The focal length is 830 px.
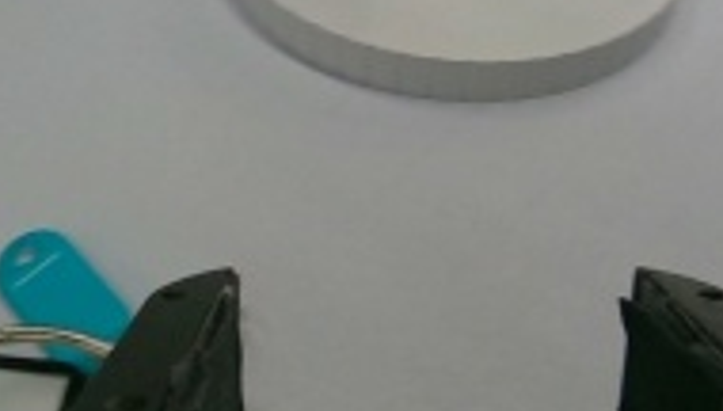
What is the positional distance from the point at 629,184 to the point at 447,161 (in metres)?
0.05

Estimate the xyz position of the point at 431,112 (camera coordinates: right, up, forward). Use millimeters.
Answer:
(22, 28, 262)

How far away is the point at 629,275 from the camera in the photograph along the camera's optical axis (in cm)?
22.3

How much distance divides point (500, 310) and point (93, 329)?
102mm

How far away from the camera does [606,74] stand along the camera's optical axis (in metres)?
0.28

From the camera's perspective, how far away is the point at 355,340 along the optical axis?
20.7cm

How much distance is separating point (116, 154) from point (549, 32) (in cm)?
14.0

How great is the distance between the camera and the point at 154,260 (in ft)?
0.73

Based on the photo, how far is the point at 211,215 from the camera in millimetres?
232

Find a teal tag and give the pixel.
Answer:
(58, 283)

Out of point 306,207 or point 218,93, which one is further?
point 218,93

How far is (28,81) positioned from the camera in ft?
0.87

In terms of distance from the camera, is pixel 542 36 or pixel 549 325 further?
pixel 542 36

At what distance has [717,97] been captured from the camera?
0.888ft

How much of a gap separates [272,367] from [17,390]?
6.0 cm

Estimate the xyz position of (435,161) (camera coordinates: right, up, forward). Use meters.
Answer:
(0.022, 0.012, 0.249)

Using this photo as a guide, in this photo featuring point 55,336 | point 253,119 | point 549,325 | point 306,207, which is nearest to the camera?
point 55,336

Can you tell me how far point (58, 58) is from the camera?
0.897 feet
